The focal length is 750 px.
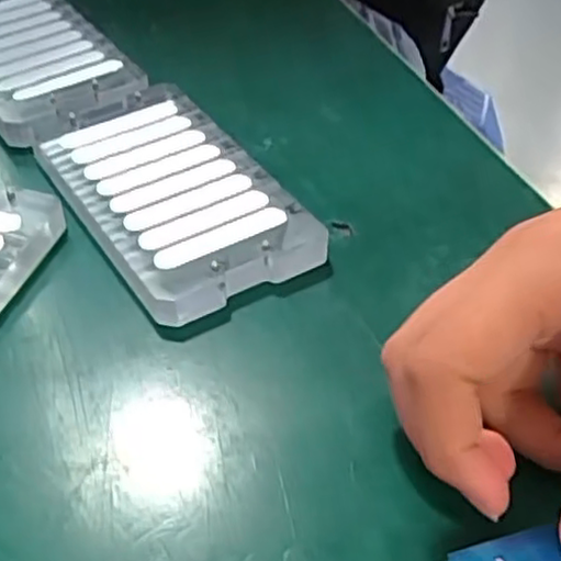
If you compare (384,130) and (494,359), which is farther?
(384,130)

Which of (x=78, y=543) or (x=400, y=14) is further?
(x=400, y=14)

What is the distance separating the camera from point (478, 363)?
17.6 centimetres

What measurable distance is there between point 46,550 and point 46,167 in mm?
168

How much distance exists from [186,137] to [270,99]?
5.7 centimetres

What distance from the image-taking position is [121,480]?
21.0cm

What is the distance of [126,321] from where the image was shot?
0.838 ft

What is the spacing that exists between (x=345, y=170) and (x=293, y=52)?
0.09 metres

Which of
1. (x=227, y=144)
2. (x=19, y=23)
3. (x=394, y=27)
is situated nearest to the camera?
(x=227, y=144)

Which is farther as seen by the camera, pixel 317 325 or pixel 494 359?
pixel 317 325

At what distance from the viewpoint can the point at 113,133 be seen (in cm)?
31.5

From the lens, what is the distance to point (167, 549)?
0.19 metres

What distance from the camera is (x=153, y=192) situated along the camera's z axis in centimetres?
28.7

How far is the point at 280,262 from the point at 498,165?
0.11 m

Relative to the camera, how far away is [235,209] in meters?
0.28

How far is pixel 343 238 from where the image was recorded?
0.944 ft

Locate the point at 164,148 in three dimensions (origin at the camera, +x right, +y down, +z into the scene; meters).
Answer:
(-0.047, -0.051, 0.307)

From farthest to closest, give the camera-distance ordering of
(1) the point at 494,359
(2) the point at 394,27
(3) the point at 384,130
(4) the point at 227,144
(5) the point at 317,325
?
1. (2) the point at 394,27
2. (3) the point at 384,130
3. (4) the point at 227,144
4. (5) the point at 317,325
5. (1) the point at 494,359

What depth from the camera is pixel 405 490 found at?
0.21 m

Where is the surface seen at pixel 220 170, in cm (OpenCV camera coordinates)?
(-2.4, -4.1, 29.8)

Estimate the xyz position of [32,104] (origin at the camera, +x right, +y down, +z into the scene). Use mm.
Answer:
(-106, -74, 331)

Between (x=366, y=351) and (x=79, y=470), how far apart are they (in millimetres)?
99
